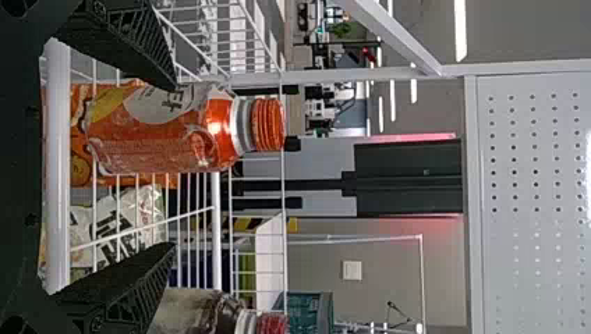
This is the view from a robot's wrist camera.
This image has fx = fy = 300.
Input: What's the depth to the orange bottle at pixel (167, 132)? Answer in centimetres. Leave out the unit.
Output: 19
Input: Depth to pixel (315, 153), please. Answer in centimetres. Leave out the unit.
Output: 205
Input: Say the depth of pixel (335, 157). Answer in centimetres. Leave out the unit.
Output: 203
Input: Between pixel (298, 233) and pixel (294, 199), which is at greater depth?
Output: pixel (298, 233)
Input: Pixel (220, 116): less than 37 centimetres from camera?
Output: yep
